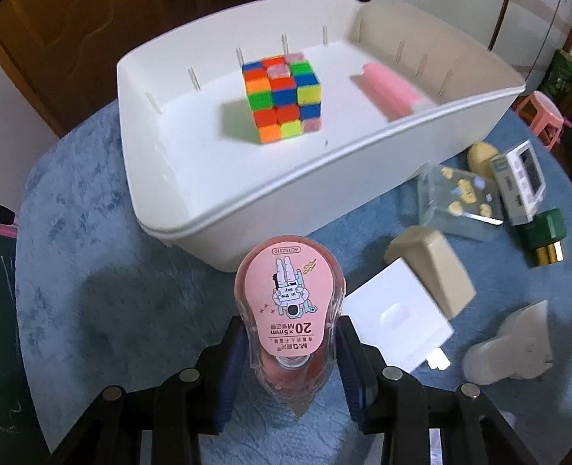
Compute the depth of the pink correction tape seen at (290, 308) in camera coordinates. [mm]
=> 103mm.
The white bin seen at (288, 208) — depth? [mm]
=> 136mm.
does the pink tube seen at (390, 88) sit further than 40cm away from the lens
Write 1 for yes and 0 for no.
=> 0
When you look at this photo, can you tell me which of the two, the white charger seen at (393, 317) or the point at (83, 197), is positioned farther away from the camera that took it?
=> The point at (83, 197).
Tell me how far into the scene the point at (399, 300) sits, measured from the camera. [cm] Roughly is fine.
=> 14cm.
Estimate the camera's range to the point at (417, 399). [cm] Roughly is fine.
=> 6cm.
